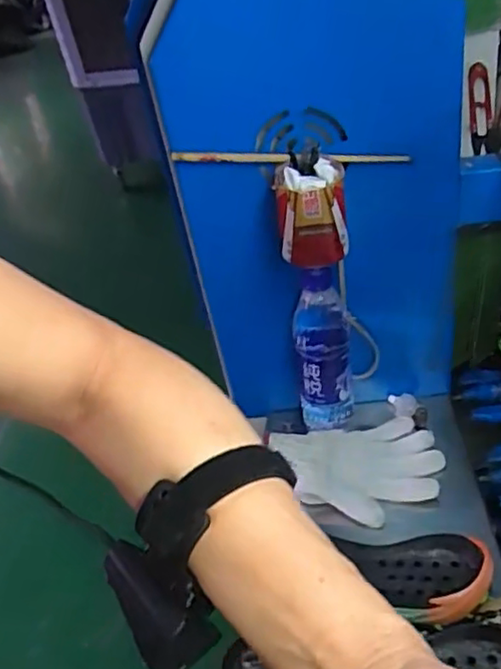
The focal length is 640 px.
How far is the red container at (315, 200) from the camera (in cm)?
61.6
